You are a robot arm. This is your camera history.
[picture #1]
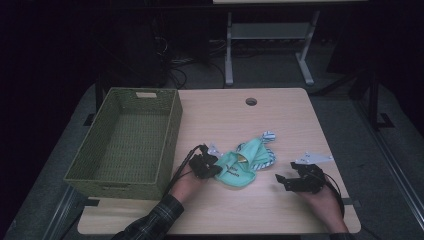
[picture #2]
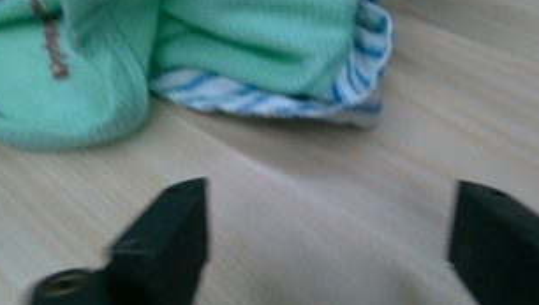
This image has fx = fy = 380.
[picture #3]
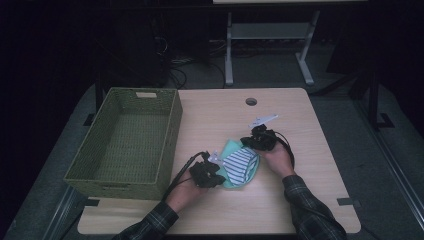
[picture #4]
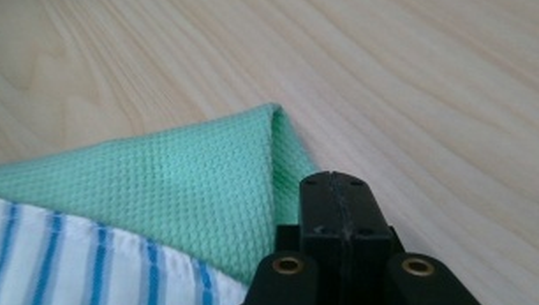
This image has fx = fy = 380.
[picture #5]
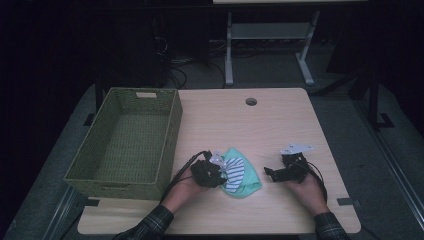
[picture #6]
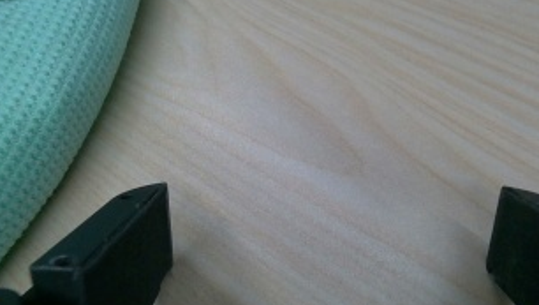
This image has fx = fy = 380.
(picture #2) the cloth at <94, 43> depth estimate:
0.15 m
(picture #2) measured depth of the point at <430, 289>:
0.12 m
